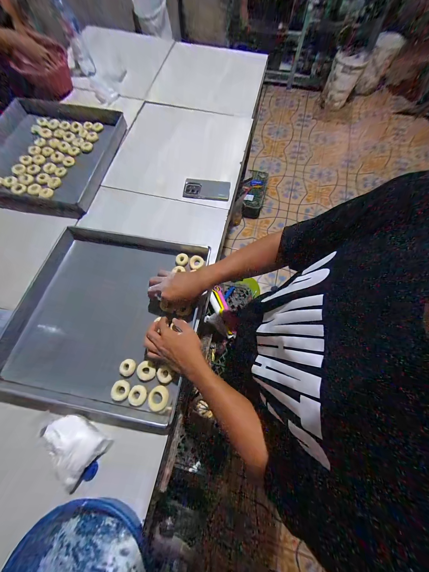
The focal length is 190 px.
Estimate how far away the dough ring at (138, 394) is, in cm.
45.1
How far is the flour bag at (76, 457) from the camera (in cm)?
40.4
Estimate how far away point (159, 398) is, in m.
0.448
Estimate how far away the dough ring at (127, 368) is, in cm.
47.2
